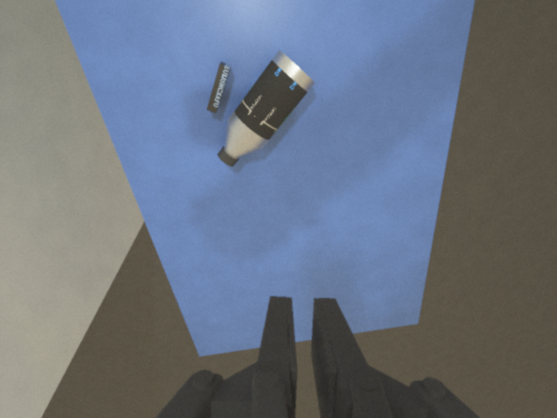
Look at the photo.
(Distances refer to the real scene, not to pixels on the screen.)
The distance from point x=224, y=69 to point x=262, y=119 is 81 millimetres.
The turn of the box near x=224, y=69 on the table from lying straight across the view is 68°.
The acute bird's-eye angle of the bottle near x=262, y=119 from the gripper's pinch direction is 52°.
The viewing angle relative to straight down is 31°.
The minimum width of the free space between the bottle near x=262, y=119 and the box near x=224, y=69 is 18 millimetres.
